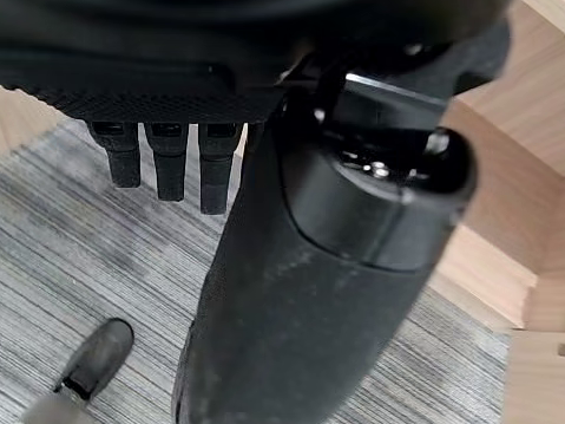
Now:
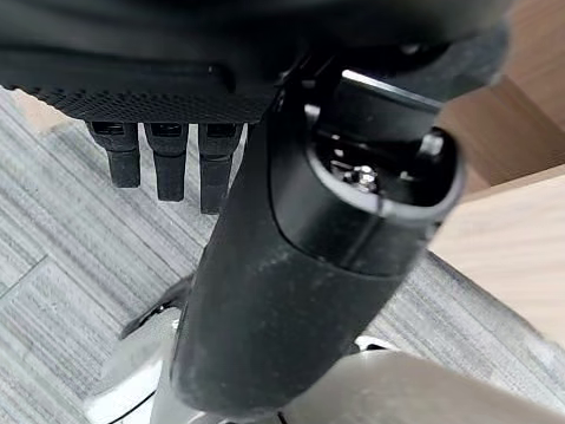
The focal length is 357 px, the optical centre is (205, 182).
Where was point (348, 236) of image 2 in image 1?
on the gripper
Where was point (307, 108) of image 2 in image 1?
moved
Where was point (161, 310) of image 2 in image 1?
[65, 388]
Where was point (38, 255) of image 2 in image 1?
out of view
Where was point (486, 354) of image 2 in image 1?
[432, 361]
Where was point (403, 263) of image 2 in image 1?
on the gripper
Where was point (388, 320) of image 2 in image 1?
hidden
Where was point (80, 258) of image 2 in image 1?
out of view
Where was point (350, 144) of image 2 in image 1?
on the gripper
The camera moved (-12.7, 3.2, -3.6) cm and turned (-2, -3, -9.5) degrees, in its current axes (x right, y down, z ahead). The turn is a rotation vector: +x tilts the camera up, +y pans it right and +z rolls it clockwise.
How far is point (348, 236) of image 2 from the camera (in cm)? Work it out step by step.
In image 1: it moves with the camera, so can't triangulate
Estimated depth ≈ 6.3 cm
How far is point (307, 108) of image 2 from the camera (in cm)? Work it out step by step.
In image 1: it moved, so can't triangulate
Estimated depth ≈ 6.3 cm
